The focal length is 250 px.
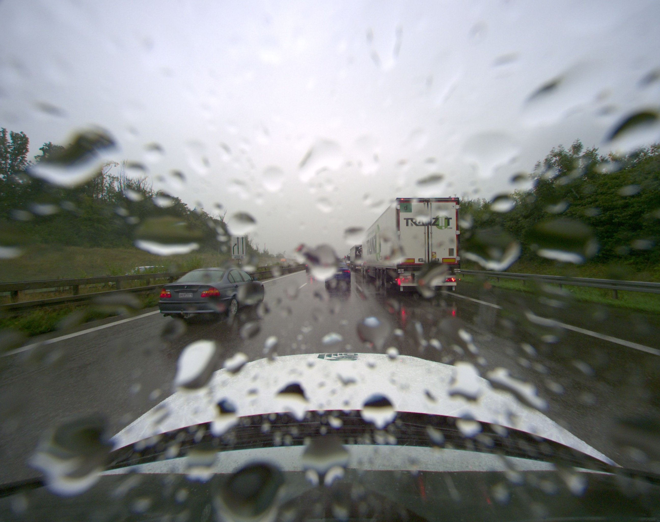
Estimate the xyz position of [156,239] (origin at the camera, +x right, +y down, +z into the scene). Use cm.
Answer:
(-5143, -578, 7130)

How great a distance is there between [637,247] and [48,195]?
3867 inches

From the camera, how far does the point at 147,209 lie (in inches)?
2996

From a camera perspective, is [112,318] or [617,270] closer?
[112,318]

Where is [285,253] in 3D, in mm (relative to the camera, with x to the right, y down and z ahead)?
(-4355, -473, 21698)

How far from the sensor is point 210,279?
5.96 m

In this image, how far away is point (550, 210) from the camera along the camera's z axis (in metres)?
14.8

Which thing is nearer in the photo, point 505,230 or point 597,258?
point 597,258

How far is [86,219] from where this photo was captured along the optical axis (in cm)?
5111

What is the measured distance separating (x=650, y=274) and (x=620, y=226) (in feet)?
7.81

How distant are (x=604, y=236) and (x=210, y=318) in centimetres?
1785

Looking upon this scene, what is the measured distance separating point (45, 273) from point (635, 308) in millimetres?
45019

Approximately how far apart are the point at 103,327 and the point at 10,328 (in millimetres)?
1431

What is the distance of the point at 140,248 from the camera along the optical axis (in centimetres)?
5237

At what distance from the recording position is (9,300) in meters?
6.63

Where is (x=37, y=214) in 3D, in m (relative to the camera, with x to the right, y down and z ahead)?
(-71.50, -10.77, 59.49)

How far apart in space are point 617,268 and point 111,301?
814 inches

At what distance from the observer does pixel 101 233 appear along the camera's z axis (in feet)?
170

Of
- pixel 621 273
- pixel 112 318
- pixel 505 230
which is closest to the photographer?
pixel 112 318

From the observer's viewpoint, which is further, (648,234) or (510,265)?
(510,265)

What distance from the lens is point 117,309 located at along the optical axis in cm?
776

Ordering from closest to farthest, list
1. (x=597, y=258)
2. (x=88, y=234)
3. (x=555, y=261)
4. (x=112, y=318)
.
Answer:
(x=112, y=318) → (x=597, y=258) → (x=555, y=261) → (x=88, y=234)

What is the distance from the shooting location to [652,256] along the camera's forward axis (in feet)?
34.8
